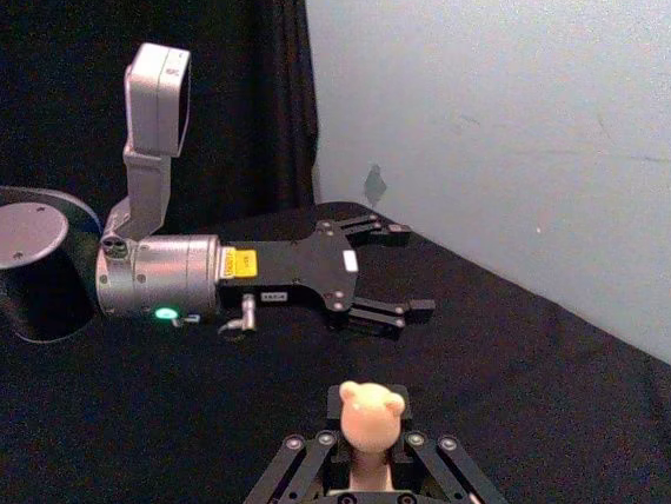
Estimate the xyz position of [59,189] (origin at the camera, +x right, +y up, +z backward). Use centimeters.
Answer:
(-46.7, 10.7, -78.9)

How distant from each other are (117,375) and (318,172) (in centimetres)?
64.5

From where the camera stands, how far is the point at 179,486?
0.316 metres

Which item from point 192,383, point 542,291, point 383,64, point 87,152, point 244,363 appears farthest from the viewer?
point 87,152

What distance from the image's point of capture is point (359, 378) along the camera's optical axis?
1.378 feet

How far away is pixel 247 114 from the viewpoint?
35.67 inches

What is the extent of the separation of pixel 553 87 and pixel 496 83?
0.078 metres

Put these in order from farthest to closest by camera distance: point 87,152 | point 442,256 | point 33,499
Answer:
point 87,152, point 442,256, point 33,499

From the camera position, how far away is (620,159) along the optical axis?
42.4 cm

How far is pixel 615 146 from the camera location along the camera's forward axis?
427 millimetres

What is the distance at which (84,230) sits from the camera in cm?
31.7

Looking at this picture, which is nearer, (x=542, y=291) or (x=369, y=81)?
(x=542, y=291)

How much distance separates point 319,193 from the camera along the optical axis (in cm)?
100.9

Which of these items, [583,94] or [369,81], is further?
[369,81]

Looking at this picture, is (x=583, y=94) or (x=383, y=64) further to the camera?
(x=383, y=64)

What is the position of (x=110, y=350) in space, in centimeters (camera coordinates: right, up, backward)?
(-22.2, -9.7, -46.0)

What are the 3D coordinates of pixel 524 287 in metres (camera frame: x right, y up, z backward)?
(0.228, -0.043, -0.553)

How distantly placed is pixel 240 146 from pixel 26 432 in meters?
0.659

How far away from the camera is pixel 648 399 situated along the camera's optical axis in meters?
0.377

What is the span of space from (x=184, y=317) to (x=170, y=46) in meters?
0.641

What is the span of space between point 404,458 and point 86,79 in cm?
83.1

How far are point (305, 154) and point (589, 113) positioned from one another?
0.604m

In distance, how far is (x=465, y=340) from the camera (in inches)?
18.32
